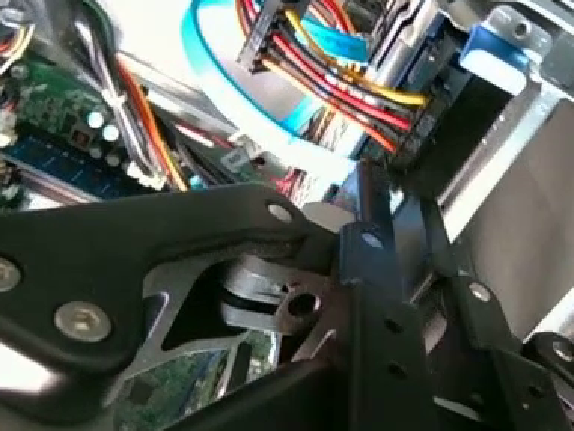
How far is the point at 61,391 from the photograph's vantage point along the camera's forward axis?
0.069 metres

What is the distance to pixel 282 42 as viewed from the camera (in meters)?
0.159

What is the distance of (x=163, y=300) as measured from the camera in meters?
0.097

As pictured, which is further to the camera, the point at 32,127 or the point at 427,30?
the point at 32,127

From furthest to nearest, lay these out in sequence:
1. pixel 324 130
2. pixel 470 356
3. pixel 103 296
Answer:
1. pixel 324 130
2. pixel 470 356
3. pixel 103 296

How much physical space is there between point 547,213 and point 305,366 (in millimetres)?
194

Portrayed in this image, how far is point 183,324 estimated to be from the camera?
0.109 m

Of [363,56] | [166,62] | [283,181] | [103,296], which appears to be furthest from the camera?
[166,62]

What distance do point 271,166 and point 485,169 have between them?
0.137m

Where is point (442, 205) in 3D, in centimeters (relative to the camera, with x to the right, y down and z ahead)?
(4.6, -0.3, 17.3)

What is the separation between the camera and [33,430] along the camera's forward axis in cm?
7.0

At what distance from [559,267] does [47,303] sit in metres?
0.197

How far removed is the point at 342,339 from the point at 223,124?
9.89 inches

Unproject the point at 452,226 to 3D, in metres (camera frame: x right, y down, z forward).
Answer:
(0.049, 0.003, 0.174)

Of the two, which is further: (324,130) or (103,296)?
(324,130)

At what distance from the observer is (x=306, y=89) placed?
6.39 inches

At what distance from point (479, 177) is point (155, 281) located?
0.107 meters

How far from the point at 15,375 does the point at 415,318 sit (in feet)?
0.189

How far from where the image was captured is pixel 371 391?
76mm

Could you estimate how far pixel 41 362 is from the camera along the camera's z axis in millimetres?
68

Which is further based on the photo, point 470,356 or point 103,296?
point 470,356

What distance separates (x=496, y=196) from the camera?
12.06 inches

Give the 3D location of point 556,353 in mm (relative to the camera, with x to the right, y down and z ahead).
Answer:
(54, 28, 114)
